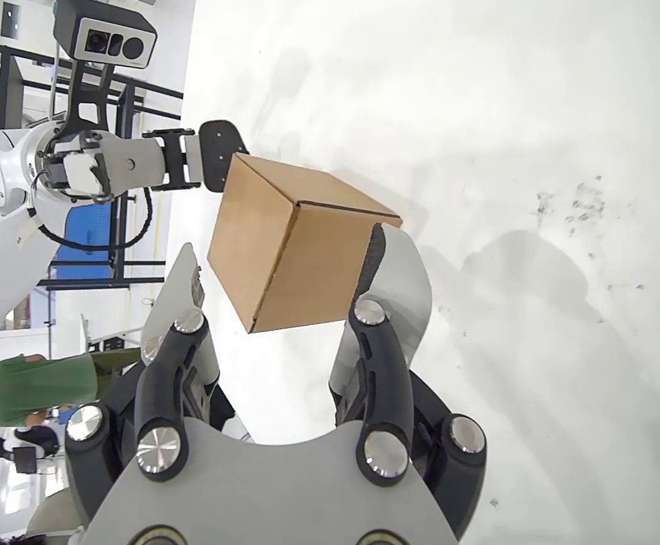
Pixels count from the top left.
the spot at <515, 57> z-depth	5.5 inches
the spot at <437, 314> observed depth	7.1 inches
measured depth of the spot at <310, 98>	10.0 inches
sensor-to-spot at <439, 302> distance	7.1 inches
farther from viewpoint the spot at <7, 476> vs the spot at <131, 157>	The spot at <7, 476>
depth reading for the spot at <384, 155>	7.9 inches
Distance (the spot at <131, 157>, the spot at <437, 314>)	9.1 inches
